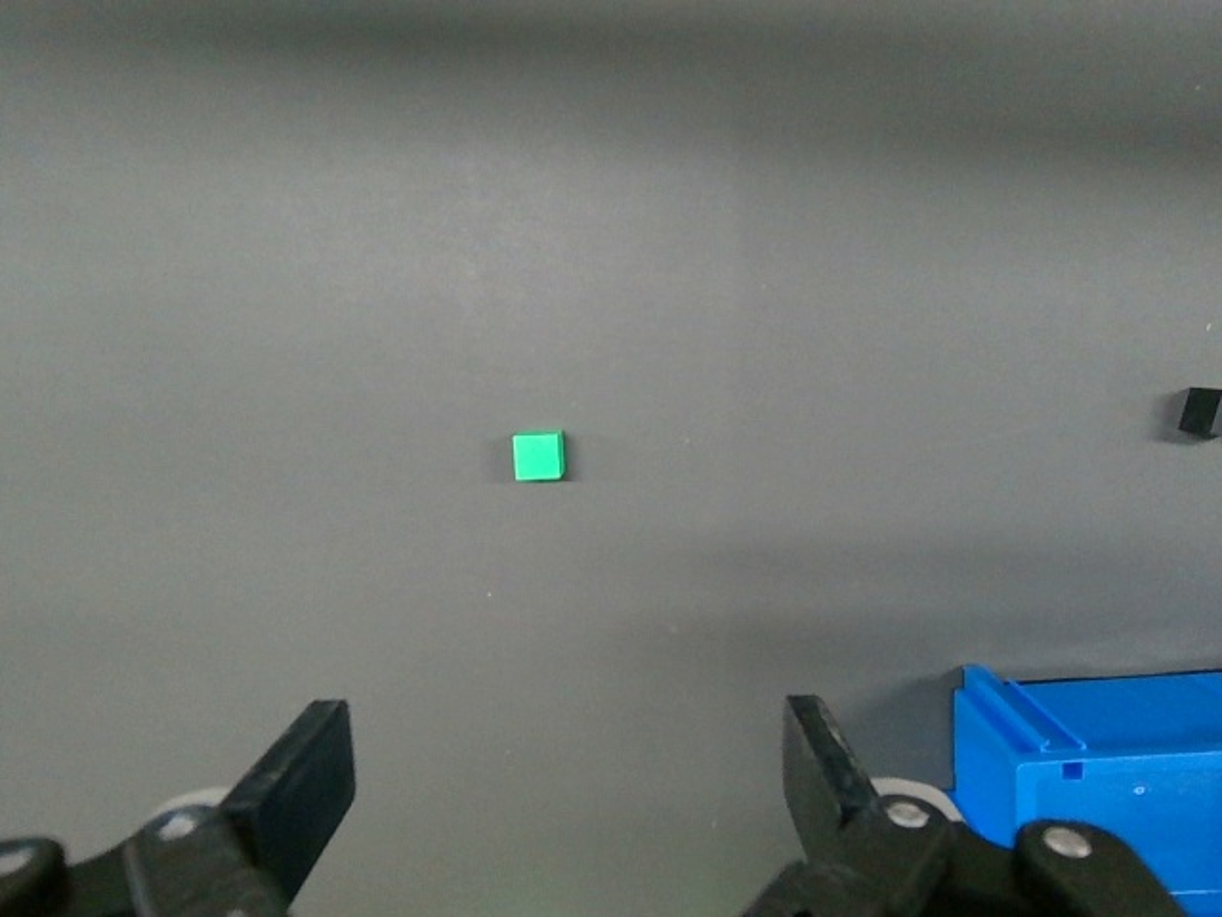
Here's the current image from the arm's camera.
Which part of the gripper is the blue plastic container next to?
The blue container is next to the gripper's right finger.
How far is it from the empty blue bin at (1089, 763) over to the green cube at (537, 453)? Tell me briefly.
Looks like 435 mm.
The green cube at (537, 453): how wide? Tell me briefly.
About 42 mm.
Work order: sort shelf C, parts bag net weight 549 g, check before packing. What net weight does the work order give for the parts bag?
549 g
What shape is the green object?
A cube
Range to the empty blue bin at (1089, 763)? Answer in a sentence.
The empty blue bin at (1089, 763) sits about 482 mm away.
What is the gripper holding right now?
The gripper isn't holding anything.
